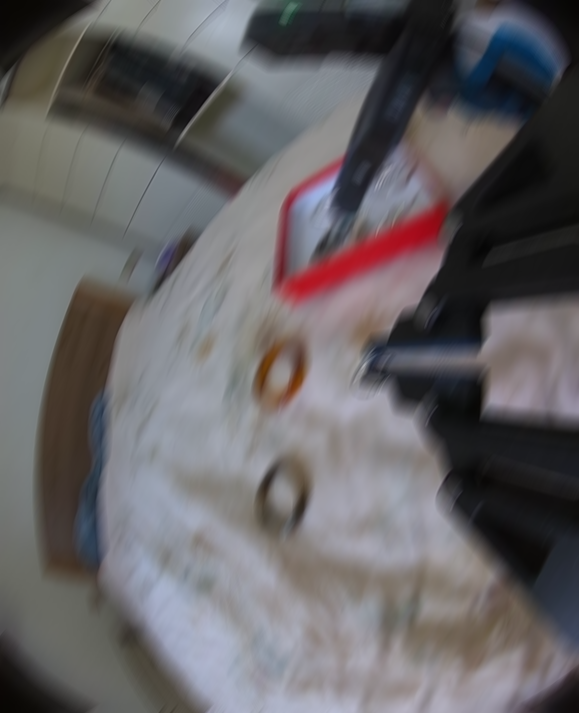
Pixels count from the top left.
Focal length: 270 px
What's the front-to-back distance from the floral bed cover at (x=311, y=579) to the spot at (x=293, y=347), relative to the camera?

0.113 meters

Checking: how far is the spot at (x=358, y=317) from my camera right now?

0.274 meters

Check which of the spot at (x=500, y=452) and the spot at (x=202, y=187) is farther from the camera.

The spot at (x=202, y=187)

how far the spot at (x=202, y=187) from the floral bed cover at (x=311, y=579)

1.785 meters

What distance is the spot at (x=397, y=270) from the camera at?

0.253 meters

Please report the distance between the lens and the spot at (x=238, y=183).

1.420 meters

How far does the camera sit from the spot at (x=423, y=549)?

0.160 meters

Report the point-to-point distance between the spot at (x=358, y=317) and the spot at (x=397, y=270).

0.064 meters

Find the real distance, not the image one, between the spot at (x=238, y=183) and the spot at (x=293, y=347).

1.590 meters

